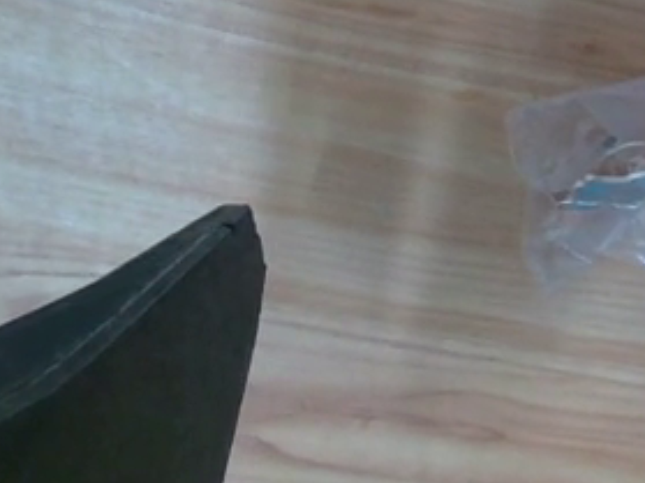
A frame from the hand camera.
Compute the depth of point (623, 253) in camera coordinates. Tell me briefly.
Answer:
Point (623, 253) has a depth from the camera of 170 millimeters.
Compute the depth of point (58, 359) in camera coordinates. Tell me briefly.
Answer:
Point (58, 359) has a depth from the camera of 95 millimeters.
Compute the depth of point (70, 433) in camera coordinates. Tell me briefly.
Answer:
Point (70, 433) has a depth from the camera of 87 millimeters.
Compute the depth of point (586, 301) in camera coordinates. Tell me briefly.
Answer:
Point (586, 301) has a depth from the camera of 175 millimeters.
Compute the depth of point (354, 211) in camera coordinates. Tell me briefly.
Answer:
Point (354, 211) has a depth from the camera of 170 millimeters.
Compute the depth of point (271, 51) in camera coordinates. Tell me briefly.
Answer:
Point (271, 51) has a depth from the camera of 159 millimeters.
